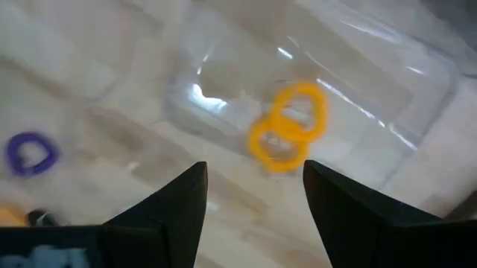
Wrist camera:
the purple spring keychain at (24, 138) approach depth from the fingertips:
13 cm.
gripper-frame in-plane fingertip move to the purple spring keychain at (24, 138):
Left 22 cm / down 3 cm.
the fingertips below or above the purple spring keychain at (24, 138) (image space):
Below.
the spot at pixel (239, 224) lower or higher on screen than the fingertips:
Lower.
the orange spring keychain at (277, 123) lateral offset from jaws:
Right 3 cm.
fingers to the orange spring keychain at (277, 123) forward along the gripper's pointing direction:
12 cm.
